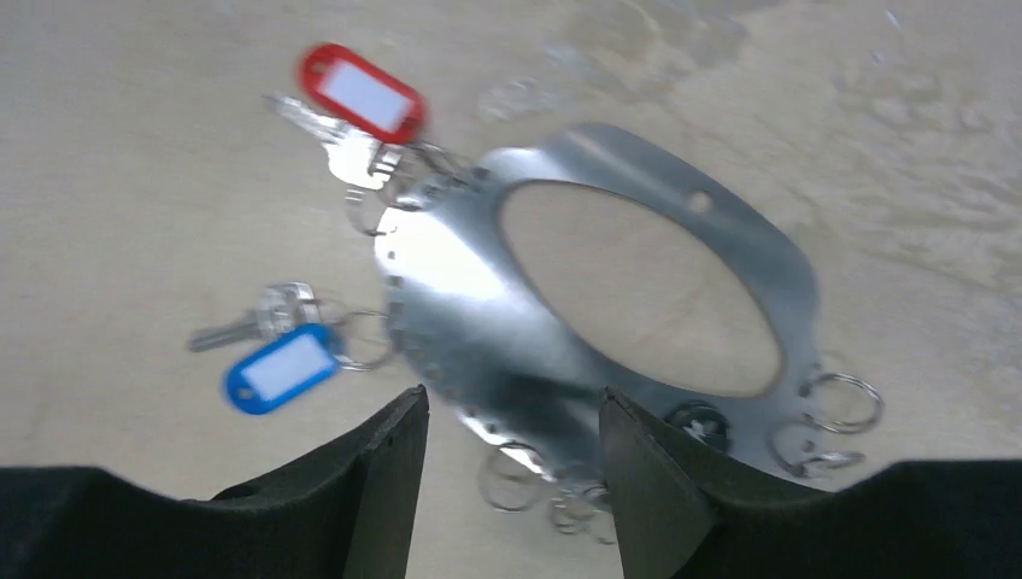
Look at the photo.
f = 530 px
<question>Could you tell me the width of the blue-tagged key @ (292,362)? Tell me briefly.</question>
<answer>In reality, the blue-tagged key @ (292,362) is 22 mm wide.</answer>
<question>width of the red-tagged key @ (346,83)? Tell me briefly.</question>
<answer>Width-wise, the red-tagged key @ (346,83) comes in at 21 mm.</answer>
<question>Quick one: depth of the red-tagged key @ (346,83)? Tell me briefly.</question>
<answer>Seen from the camera, the red-tagged key @ (346,83) lies at a depth of 185 mm.</answer>
<question>Longest side of the blue-tagged key @ (292,362) — how long? Tell me briefly.</question>
<answer>The longest visible dimension of the blue-tagged key @ (292,362) is 48 mm.</answer>
<question>How big is the red-tagged key @ (346,83) along its longest side? Tell me briefly.</question>
<answer>The maximum extent of the red-tagged key @ (346,83) is roughly 51 mm.</answer>
